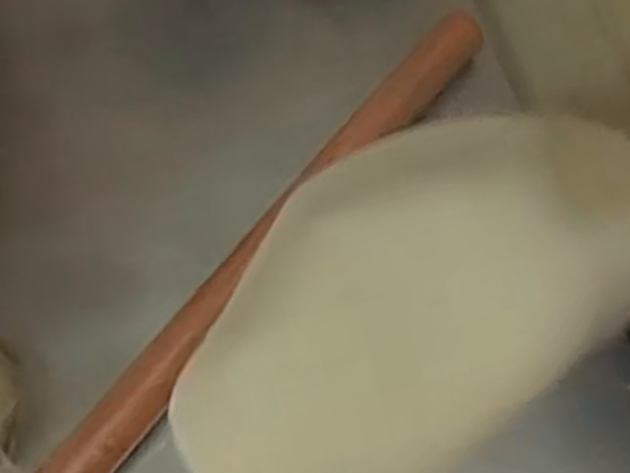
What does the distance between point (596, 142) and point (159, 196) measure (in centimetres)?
34.3

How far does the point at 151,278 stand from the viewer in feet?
2.031

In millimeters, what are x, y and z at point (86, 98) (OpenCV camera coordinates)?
(-165, -102, 693)

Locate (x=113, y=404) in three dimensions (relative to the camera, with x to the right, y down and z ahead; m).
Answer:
(-0.119, 0.101, 0.565)

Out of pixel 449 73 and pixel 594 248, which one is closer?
pixel 594 248

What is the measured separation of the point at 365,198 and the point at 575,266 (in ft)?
0.343

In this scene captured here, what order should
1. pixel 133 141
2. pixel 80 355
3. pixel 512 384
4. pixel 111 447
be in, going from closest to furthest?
pixel 512 384 → pixel 111 447 → pixel 80 355 → pixel 133 141

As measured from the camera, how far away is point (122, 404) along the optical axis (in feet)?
1.849

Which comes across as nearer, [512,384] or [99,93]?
[512,384]

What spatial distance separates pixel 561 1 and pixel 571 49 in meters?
0.086

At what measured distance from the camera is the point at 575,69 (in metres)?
1.545

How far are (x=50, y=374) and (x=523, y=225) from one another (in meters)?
0.341

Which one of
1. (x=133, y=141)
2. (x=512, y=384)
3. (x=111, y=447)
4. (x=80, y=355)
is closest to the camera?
(x=512, y=384)

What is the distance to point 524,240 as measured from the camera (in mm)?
407

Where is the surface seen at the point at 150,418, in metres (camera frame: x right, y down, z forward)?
(-0.096, 0.108, 0.558)

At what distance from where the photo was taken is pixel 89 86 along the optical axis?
2.289 feet

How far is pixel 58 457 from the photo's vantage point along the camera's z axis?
556 millimetres

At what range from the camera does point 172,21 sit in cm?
71.3

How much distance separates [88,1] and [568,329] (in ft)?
1.571

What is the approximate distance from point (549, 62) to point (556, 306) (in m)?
1.230

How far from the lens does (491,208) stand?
412mm

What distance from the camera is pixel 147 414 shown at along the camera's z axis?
1.831 feet

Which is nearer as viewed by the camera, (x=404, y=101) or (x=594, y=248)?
(x=594, y=248)
